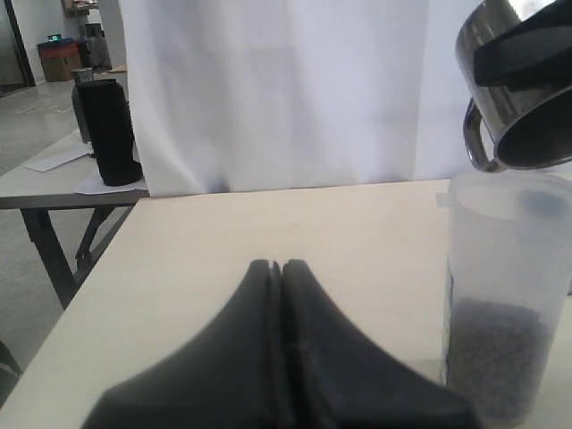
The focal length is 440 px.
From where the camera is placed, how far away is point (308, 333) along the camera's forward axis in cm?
7.9

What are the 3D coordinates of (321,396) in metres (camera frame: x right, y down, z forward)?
(0.005, 0.026, 0.056)

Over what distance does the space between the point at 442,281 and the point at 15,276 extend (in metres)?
1.915

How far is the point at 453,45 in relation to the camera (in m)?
0.607

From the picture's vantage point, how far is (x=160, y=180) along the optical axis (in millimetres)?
729

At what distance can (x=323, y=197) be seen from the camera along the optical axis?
689 millimetres

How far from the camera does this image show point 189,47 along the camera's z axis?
62.3cm

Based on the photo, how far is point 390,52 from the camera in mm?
613

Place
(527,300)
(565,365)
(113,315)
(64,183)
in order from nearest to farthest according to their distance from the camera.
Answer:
(527,300), (565,365), (113,315), (64,183)

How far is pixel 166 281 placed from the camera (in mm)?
523

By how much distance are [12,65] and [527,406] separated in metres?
5.022

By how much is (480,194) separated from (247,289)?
247mm

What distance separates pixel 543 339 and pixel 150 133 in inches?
22.81

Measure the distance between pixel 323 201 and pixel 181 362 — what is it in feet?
2.029

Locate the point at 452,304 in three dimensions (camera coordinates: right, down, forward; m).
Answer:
(0.115, 0.075, 0.303)

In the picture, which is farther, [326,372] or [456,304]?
[456,304]

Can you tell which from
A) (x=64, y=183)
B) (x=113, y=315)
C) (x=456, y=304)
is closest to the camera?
(x=456, y=304)

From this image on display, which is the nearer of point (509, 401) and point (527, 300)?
point (527, 300)

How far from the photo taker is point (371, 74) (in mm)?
628

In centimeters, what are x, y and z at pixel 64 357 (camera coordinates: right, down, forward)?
(-21.0, 15.5, 42.5)

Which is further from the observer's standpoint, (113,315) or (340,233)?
(340,233)

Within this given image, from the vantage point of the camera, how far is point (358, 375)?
2.51 inches

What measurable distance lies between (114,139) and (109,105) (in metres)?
0.063
